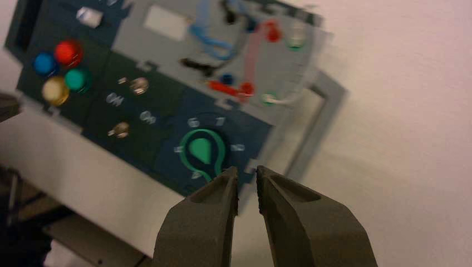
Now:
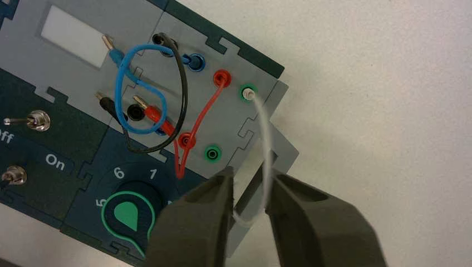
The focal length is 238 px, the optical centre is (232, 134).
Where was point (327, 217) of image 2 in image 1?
on the gripper
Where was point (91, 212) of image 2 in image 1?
[171, 160]
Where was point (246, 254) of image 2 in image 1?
hidden
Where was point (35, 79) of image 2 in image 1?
[139, 56]
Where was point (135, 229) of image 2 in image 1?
[207, 162]
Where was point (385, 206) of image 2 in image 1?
[464, 171]
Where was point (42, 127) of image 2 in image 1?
[142, 90]
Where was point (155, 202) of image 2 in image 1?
[223, 140]
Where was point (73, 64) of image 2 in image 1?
[164, 42]
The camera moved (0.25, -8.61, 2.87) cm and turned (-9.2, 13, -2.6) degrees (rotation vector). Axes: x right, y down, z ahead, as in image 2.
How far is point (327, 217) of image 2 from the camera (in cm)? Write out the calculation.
Same point in image 1: it moves with the camera, so can't triangulate
Estimated depth ≈ 7.6 cm
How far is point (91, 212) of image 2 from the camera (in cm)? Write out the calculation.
Same point in image 1: (171, 160)
Lens distortion: small
With the camera's turn undone = (171, 160) rotated by (9.2, -13, 2.6) degrees = (109, 118)
Disparity in y = 118 - 212 = -94 px
Pixels from centre = 118 - 134 = -16 px
Depth = (focal length * move down - pixels from centre * move ahead) / disparity = (238 * (-8.61) - (-16) * 2.87) / (-94) = (-2049.18 - (-45.92)) / (-94) = -2003.26 / (-94) = 21.3 cm
